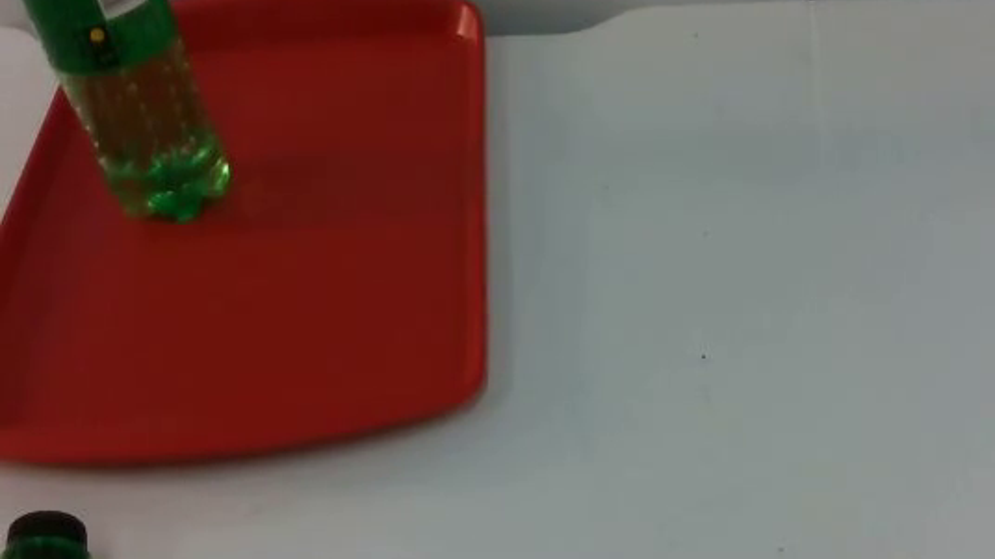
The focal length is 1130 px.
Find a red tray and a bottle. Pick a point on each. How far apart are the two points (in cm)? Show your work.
Red tray: pixel (310, 314), depth ≈ 56.1 cm
Bottle: pixel (101, 12), depth ≈ 51.6 cm
Gap in the image plane ≈ 15.5 cm
Depth gap = 56.1 − 51.6 = 4.5 cm
Total distance = √(gap in the image plane² + depth gap²) = √(15.5² + 4.5²) = 16.1 cm
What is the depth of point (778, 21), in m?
0.707
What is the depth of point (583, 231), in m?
0.593
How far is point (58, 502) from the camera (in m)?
0.499
